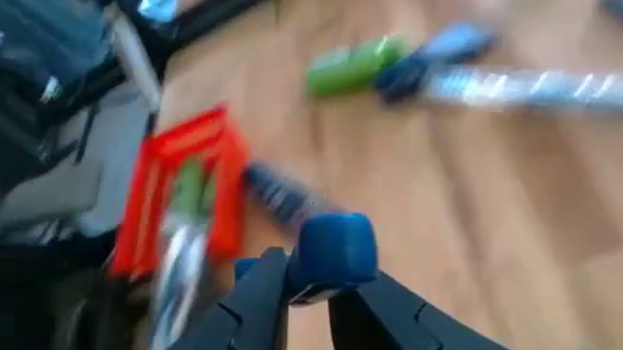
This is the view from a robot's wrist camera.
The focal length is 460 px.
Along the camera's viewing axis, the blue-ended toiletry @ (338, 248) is 2.9 inches out.
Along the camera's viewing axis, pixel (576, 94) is 12.9 inches out.
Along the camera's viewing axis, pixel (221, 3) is 25.7 inches out.
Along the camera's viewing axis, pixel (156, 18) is 25.4 inches out.
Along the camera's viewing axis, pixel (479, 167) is 13.3 inches out.
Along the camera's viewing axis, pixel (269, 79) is 20.3 inches out.
